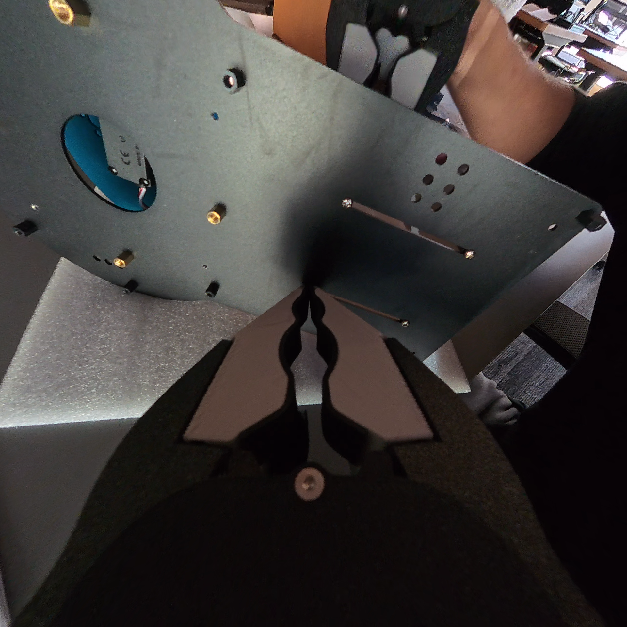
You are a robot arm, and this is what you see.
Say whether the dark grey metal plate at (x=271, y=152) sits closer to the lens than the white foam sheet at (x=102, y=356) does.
Yes.
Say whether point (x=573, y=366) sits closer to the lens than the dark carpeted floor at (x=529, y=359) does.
Yes.
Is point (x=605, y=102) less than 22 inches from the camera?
Yes.
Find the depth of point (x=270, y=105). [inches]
3.5 inches.
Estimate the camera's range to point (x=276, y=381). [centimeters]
7.9 centimeters.
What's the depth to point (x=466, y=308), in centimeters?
14.0 centimeters.
